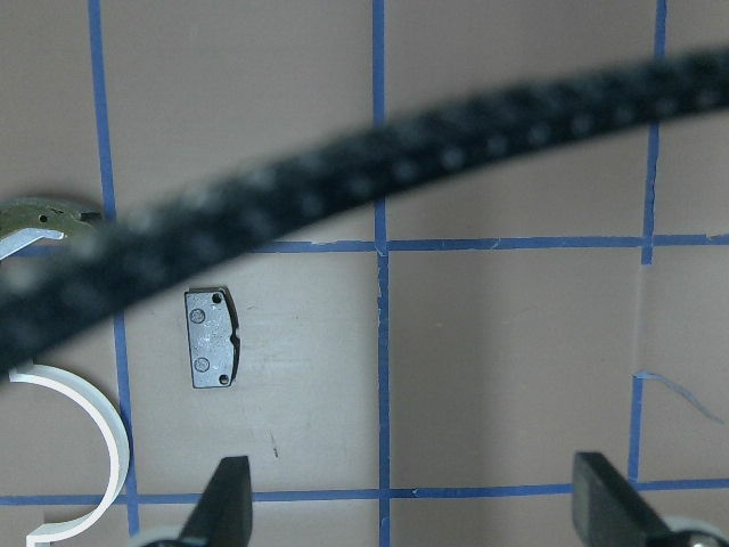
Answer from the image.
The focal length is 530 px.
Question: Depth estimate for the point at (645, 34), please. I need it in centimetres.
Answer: 45.7 centimetres

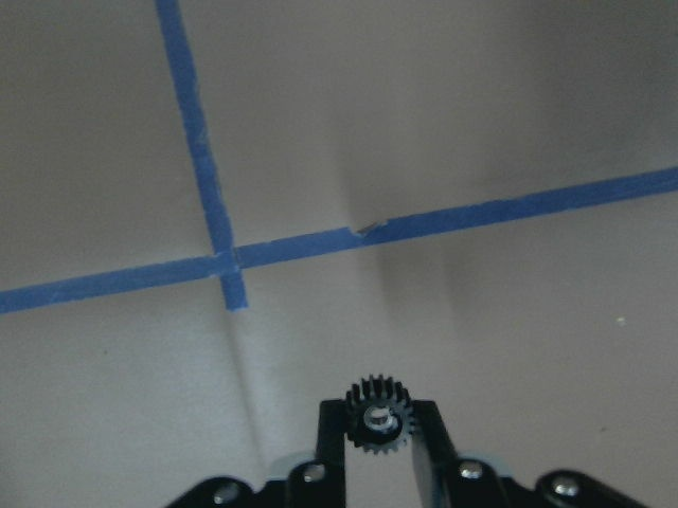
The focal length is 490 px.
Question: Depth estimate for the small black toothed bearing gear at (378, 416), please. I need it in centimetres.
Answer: 14.8 centimetres

